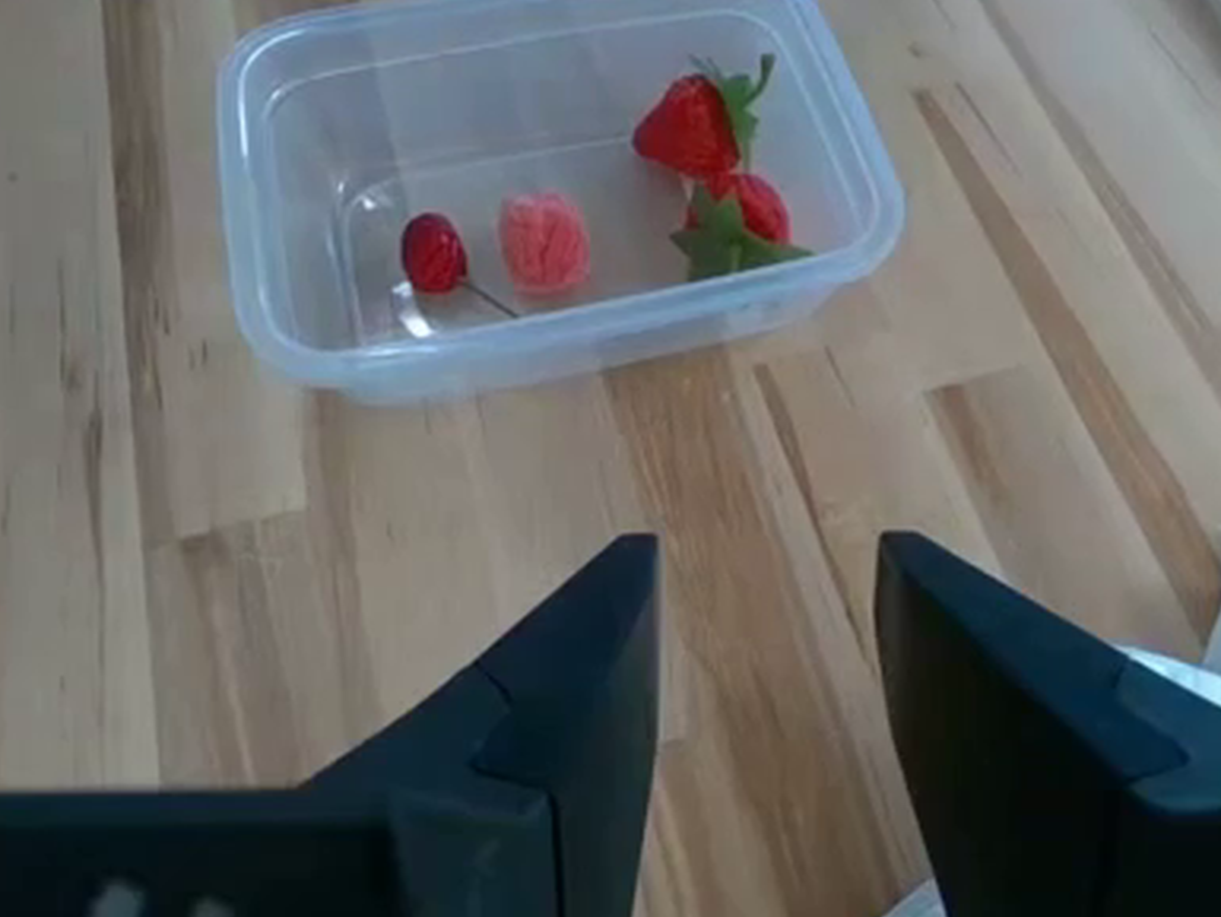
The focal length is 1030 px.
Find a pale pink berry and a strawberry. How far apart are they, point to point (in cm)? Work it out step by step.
Pale pink berry: at (543, 242), depth ≈ 30.9 cm
Strawberry: at (689, 125), depth ≈ 32.9 cm
Offset in the image plane ≈ 6.0 cm
Depth offset = 32.9 - 30.9 = 2.0 cm
Distance = √(offset in the image plane² + depth offset²) = √(6.0² + 2.0²) = 6.3 cm
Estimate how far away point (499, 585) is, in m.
0.273
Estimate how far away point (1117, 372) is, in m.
0.319
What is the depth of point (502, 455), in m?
0.290
